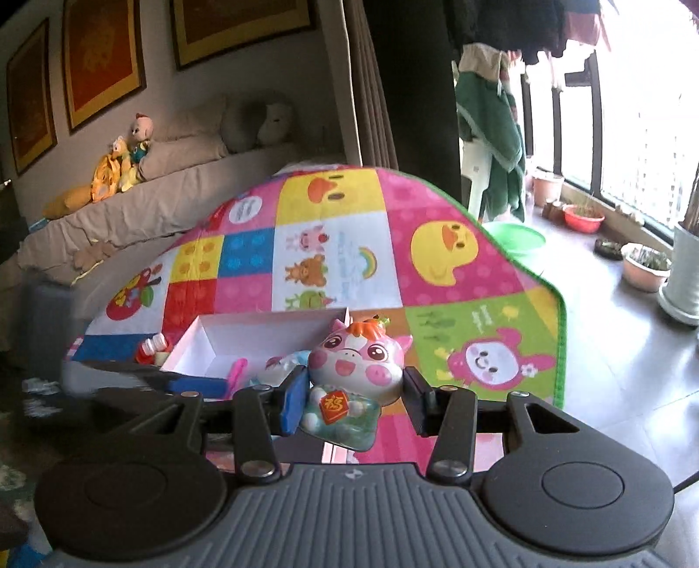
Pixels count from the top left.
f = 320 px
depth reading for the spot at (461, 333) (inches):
16
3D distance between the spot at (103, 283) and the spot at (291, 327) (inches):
41
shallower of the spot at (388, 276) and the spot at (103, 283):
spot at (388, 276)
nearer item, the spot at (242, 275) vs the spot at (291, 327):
spot at (291, 327)
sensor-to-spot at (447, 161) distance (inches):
41
